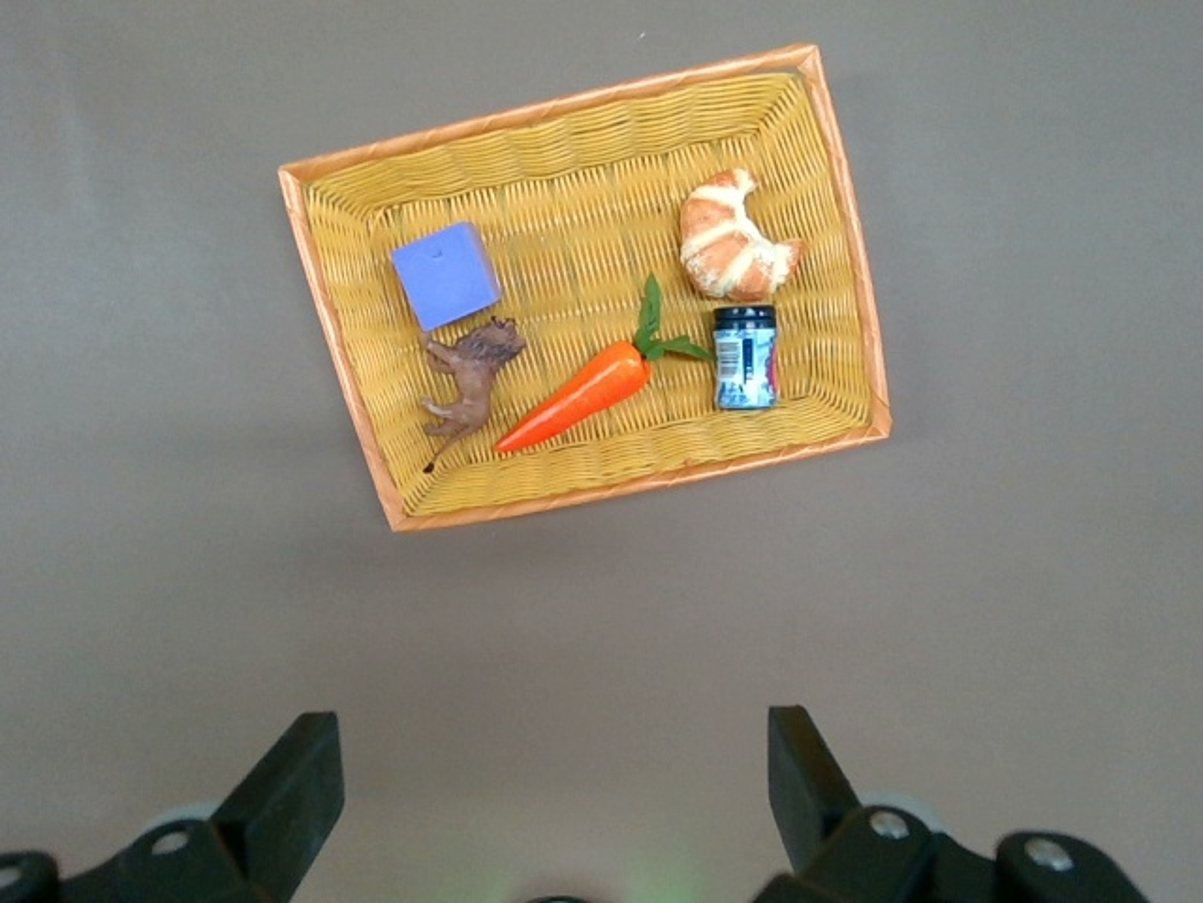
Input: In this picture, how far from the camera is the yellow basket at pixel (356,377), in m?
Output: 0.531 meters
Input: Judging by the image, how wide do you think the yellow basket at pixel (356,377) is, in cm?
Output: 38.4 centimeters
